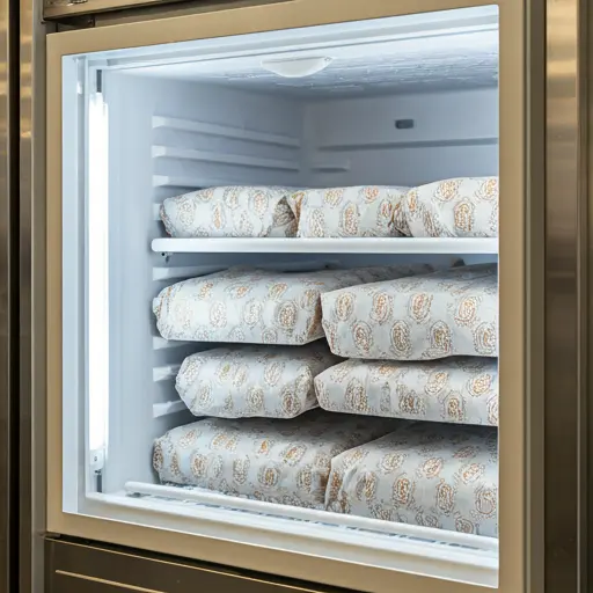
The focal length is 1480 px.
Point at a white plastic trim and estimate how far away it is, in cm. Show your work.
Pixel: (309, 536)
Edges: (87, 498), (497, 568)
Size in the image = sqrt((497 - 87)**2 + (568 - 498)**2) = 416 px
True size ~ 57.0 cm
Distance = focal length * true size / size in the image = 1480 * 57.0 / 416 = 202.8 cm
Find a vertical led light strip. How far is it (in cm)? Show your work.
Pixel: (97, 279)
Edges: (97, 92), (97, 470)
Size in the image = 470 - 92 = 378 px
True size ~ 58.0 cm
Distance = focal length * true size / size in the image = 1480 * 58.0 / 378 = 227.1 cm
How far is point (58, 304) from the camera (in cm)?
222.2
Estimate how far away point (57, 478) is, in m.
2.23
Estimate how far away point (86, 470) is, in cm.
224.6
